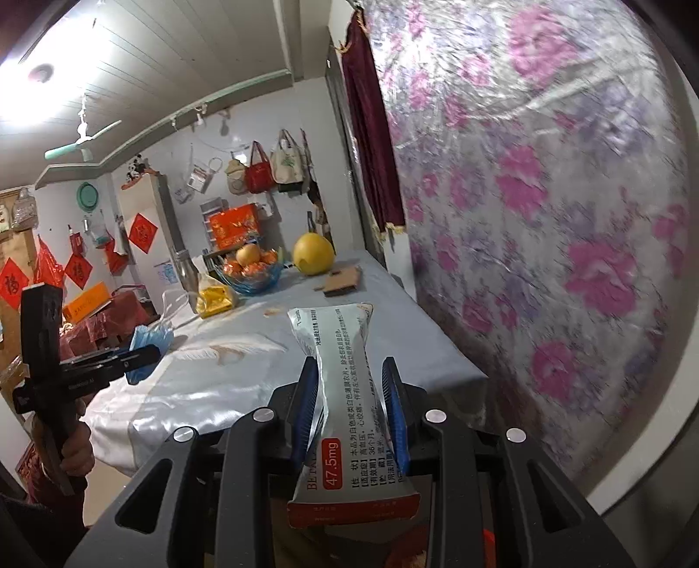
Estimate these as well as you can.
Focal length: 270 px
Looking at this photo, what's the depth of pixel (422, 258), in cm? 82.4
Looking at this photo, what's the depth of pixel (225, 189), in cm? 244.1
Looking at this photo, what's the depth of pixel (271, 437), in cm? 7.3
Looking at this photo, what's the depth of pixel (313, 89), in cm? 204.8
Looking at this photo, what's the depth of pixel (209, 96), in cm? 169.0
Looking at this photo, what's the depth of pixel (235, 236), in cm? 228.9
